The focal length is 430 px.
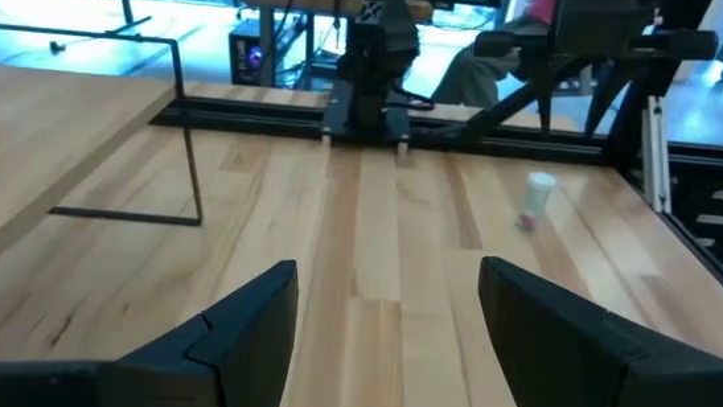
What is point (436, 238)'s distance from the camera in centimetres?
45.0

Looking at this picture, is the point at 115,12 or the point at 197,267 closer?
the point at 197,267

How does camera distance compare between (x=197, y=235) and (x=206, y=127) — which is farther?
(x=206, y=127)

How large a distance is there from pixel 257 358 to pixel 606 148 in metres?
0.669

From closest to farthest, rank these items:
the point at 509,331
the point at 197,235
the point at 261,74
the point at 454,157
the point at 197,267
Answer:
the point at 509,331 < the point at 197,267 < the point at 197,235 < the point at 454,157 < the point at 261,74

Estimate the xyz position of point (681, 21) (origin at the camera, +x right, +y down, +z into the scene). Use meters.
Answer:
(0.377, -0.214, 0.510)

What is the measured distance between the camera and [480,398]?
0.301 meters

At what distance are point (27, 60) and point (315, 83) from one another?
2.214 m

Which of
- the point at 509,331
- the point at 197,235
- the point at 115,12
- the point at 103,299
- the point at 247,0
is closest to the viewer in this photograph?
the point at 509,331

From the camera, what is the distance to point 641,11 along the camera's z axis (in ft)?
1.008

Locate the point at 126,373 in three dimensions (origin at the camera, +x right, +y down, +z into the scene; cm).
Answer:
(-2.2, 1.6, 3.9)

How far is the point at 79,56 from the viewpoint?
10.593ft

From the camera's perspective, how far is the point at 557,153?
62.0cm

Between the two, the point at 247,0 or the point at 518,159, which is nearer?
the point at 518,159

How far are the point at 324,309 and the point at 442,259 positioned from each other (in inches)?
5.23

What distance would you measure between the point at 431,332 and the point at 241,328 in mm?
300

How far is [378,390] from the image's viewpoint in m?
0.298

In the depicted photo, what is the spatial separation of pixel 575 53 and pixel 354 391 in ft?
0.987

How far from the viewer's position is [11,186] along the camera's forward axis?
0.688 ft

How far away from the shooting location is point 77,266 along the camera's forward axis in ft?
1.206

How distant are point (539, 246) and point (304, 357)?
0.912 ft

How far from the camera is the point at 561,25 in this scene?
12.52 inches

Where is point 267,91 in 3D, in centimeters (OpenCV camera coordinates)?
(-16.2, -19.2, 73.1)
